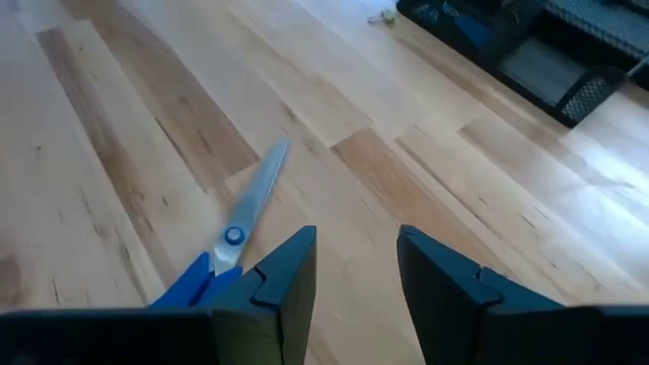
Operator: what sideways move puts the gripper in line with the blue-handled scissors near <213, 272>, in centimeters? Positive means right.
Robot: -7.4
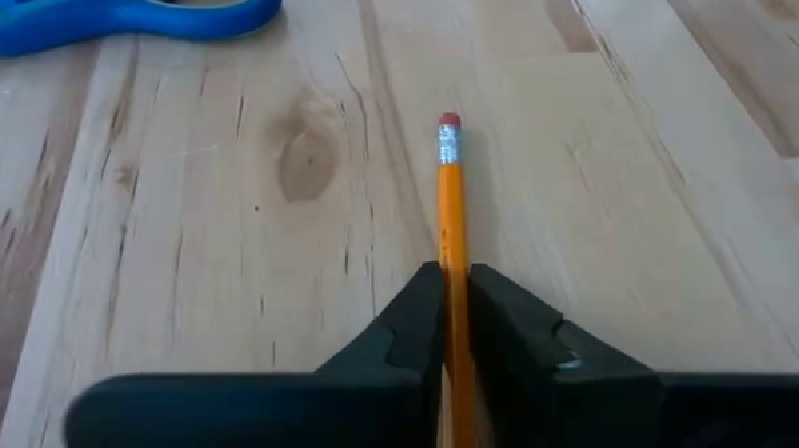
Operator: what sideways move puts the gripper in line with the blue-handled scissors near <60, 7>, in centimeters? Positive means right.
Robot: -10.9
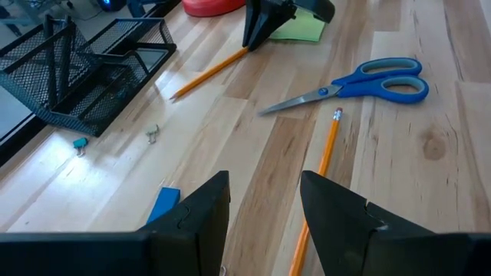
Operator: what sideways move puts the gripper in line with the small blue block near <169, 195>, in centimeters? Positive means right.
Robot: -8.6
